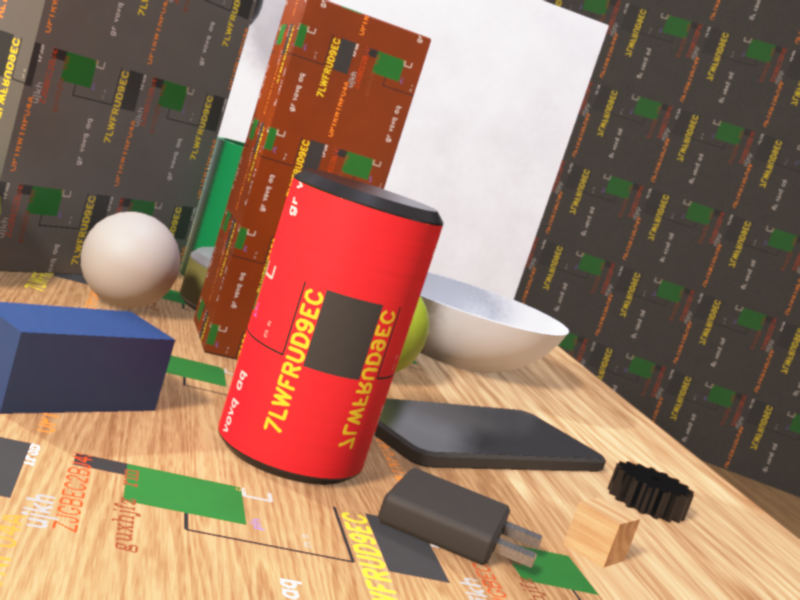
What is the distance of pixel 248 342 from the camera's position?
1.326ft

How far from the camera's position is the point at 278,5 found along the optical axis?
1.01m

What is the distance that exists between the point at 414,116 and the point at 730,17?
107.10 inches

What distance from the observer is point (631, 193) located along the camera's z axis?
3538 millimetres

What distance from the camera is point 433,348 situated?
69.0cm

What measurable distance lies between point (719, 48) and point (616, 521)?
332.9cm

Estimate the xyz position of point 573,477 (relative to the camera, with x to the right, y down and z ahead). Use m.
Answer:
(0.095, 0.098, 0.533)

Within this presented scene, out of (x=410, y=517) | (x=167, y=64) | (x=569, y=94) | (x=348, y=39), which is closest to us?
(x=410, y=517)

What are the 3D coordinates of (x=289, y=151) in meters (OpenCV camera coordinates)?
(-0.060, -0.080, 0.523)

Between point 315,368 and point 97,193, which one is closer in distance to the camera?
point 315,368

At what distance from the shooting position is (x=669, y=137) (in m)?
3.49

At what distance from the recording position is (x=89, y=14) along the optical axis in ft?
1.82

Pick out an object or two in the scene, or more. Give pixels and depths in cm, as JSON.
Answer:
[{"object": "ball", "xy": [130, 259], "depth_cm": 54.7}, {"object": "plug", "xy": [455, 519], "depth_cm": 37.9}]

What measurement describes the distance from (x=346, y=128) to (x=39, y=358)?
222 millimetres

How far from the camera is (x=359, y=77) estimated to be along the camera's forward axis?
1.720 feet

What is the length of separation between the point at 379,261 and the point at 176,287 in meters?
0.33

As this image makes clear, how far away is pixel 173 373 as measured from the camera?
1.596 feet

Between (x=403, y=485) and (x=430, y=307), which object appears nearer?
(x=403, y=485)
